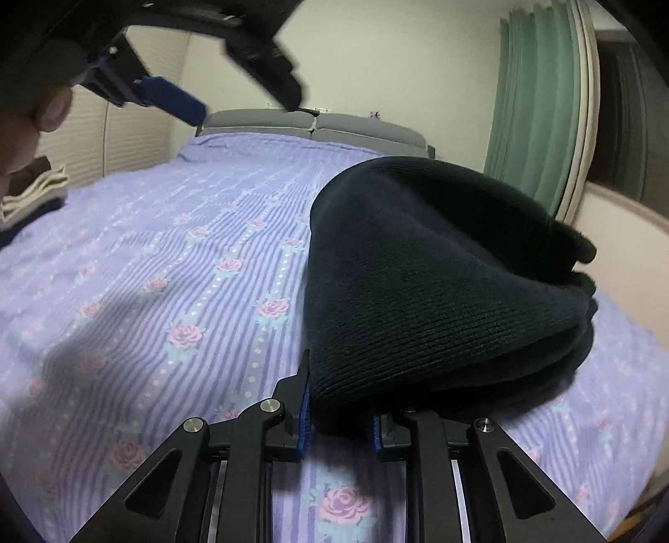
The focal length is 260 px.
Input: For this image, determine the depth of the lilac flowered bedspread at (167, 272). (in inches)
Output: 6.8in
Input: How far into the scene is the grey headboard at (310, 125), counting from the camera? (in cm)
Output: 169.3cm
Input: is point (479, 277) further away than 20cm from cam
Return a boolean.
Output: False
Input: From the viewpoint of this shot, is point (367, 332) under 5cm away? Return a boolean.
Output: False
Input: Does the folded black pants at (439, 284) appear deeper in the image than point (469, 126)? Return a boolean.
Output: False
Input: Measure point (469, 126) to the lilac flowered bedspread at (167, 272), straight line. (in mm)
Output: 2590mm
